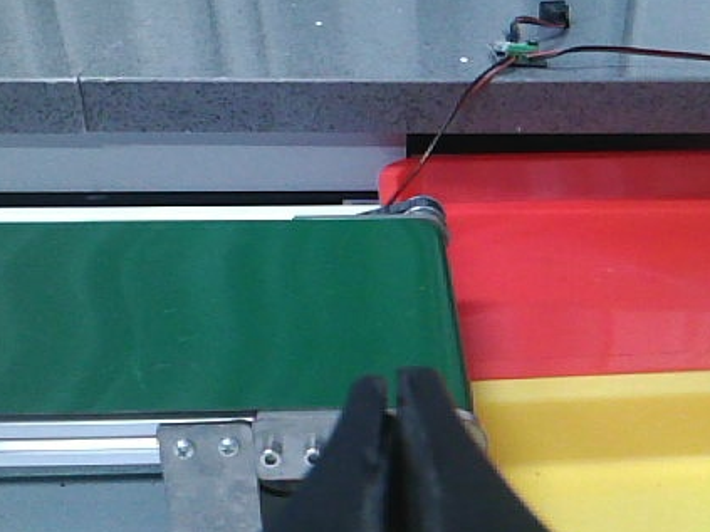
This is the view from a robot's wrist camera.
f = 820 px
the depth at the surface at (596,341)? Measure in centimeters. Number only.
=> 44.3
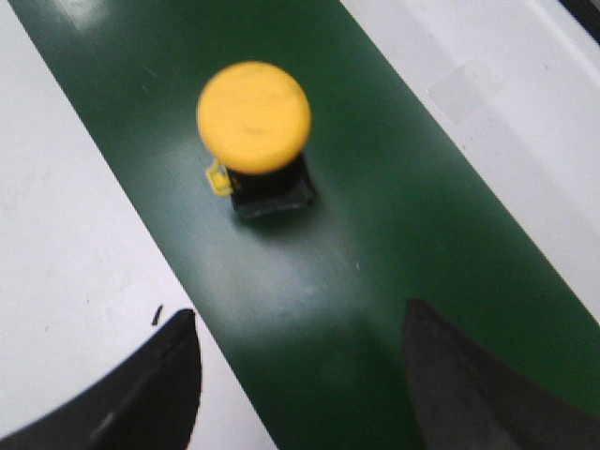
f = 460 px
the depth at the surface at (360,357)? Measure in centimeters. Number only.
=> 20.4
